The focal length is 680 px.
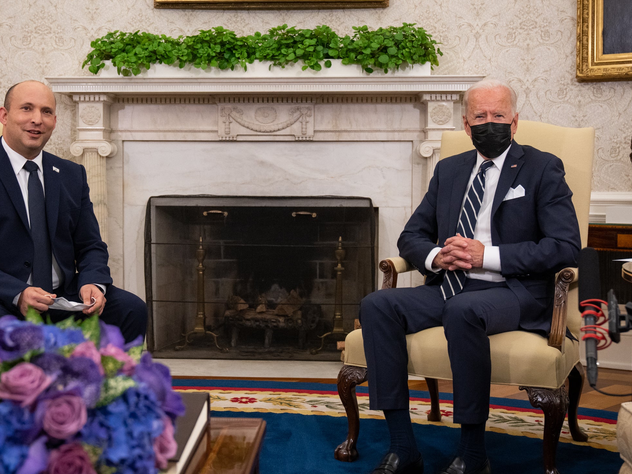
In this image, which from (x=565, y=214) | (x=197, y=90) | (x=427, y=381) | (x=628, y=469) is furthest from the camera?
(x=197, y=90)

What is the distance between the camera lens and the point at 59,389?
3.09 ft

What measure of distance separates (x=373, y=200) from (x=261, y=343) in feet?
3.80

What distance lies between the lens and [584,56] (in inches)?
165

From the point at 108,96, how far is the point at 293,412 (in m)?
2.24

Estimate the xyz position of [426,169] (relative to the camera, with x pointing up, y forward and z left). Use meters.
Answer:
(0.42, 4.24, -0.67)

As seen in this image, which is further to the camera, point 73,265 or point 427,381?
point 427,381

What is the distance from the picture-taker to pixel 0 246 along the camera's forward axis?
7.85ft

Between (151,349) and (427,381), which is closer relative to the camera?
(427,381)

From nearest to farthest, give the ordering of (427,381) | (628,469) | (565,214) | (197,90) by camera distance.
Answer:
(628,469) < (565,214) < (427,381) < (197,90)

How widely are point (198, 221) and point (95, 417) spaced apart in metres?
3.43

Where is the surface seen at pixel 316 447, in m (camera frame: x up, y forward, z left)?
(-0.81, 2.67, 0.00)

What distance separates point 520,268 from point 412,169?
1.94m

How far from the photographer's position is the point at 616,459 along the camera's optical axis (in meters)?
2.63

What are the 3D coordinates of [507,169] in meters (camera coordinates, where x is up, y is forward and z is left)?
(0.25, 2.56, -0.70)

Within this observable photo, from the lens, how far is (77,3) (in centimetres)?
425

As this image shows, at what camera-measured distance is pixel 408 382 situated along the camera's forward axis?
3014 millimetres

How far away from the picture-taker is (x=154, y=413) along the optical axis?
101 centimetres

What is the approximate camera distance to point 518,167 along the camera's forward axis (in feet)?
8.41

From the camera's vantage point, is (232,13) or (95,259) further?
(232,13)

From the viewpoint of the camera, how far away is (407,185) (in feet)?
14.1

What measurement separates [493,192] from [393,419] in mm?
914

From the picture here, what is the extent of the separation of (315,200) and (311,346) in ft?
3.04
